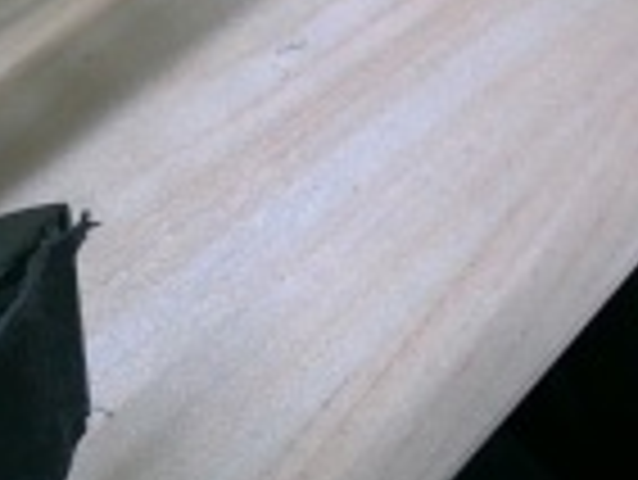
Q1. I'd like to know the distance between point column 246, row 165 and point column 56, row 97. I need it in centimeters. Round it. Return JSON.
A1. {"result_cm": 3}

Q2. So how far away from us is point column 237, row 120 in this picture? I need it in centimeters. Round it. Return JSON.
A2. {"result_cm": 14}

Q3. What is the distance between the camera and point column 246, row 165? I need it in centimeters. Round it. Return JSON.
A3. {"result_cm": 14}

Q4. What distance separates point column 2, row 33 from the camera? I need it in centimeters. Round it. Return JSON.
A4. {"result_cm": 14}

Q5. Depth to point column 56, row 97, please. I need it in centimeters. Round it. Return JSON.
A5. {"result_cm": 14}

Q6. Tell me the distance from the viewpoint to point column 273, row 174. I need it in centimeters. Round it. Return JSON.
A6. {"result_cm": 14}

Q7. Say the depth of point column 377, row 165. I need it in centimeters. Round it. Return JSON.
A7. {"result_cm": 14}

